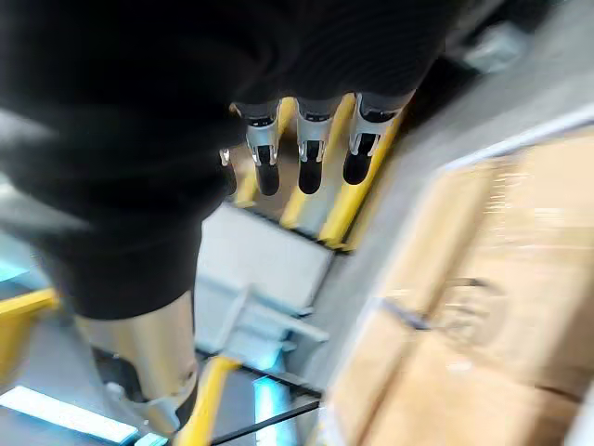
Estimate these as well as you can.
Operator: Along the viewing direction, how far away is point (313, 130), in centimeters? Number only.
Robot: 14.0
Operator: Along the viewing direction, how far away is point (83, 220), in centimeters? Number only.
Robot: 6.0
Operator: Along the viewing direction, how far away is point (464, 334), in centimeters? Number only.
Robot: 28.1
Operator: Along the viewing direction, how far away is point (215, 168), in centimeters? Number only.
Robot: 7.2
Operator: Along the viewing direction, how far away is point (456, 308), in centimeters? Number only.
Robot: 30.7
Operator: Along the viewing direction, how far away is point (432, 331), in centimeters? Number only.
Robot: 32.0
